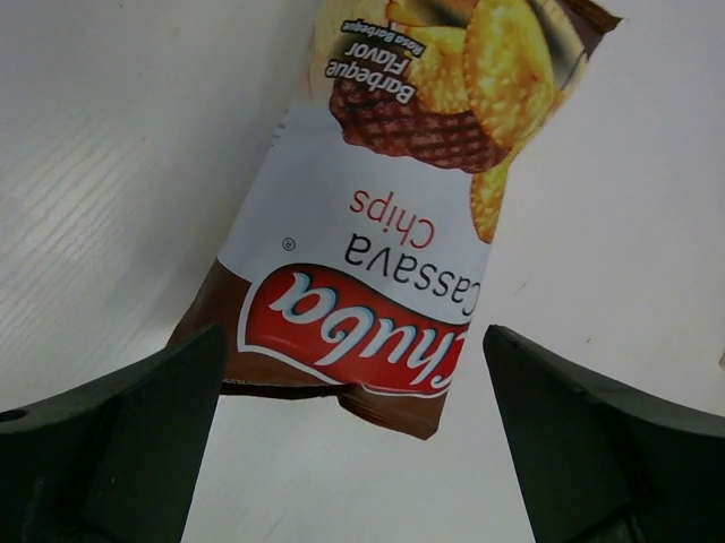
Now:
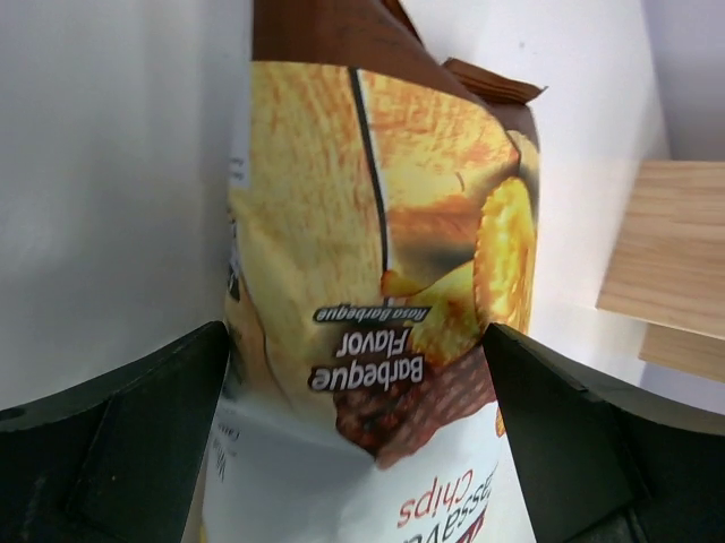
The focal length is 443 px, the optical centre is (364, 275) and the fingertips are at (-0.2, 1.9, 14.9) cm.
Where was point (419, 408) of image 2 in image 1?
[394, 123]
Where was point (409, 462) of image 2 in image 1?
[371, 156]
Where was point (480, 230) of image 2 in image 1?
[475, 10]
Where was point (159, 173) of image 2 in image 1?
out of view
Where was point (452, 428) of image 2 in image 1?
[422, 167]
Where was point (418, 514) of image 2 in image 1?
[370, 214]
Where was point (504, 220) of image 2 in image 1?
[499, 16]
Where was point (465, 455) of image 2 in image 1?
[427, 203]
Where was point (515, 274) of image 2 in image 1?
[509, 71]
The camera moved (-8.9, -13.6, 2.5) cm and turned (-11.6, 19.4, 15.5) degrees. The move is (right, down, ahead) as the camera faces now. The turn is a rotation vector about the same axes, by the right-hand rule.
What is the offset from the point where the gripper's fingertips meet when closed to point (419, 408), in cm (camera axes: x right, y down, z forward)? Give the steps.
Match in image 1: (394, 123)
Lens distortion: small
With the camera's turn undone = (394, 123) rotated by (11.6, -19.4, -15.5) degrees = (174, 21)
Disparity in y = 21 − 408 = -387 px
Pixels from centre = 21 − 275 = -254 px
Depth = (focal length × move down − pixels from centre × move ahead) ÷ disparity = (443 × (-13.6) − (-254) × 2.5) ÷ (-387) = (-6024.8 − (-635)) ÷ (-387) = -5389.8 ÷ (-387) = 13.9 cm
Right of the camera = (x − centre x) × depth ÷ focal length = (419 − 364) × 13.9 ÷ 443 = 1.7 cm
Down from the camera = (y − centre y) × depth ÷ focal length = (408 − 275) × 13.9 ÷ 443 = 4.2 cm
Offset = (right, down, depth) − fingertips = (1.7, 4.2, 13.9) − (-0.2, 1.9, 14.9) = (1.9, 2.3, -1.0) cm
Between the fingers? yes
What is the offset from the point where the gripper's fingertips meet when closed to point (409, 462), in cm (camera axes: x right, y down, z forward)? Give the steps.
Match in image 1: (371, 156)
Lens distortion: small
With the camera's turn undone = (371, 156) rotated by (11.6, -19.4, -15.5) degrees = (159, 66)
Disparity in y = 66 − 462 = -396 px
Pixels from centre = 66 − 275 = -209 px
Depth = (focal length × move down − pixels from centre × move ahead) ÷ disparity = (443 × (-13.6) − (-209) × 2.5) ÷ (-396) = (-6024.8 − (-522.5)) ÷ (-396) = -5502.3 ÷ (-396) = 13.9 cm
Right of the camera = (x − centre x) × depth ÷ focal length = (409 − 364) × 13.9 ÷ 443 = 1.4 cm
Down from the camera = (y − centre y) × depth ÷ focal length = (462 − 275) × 13.9 ÷ 443 = 5.9 cm
Offset = (right, down, depth) − fingertips = (1.4, 5.9, 13.9) − (-0.2, 1.9, 14.9) = (1.6, 4.0, -1.0) cm
Between the fingers? maybe
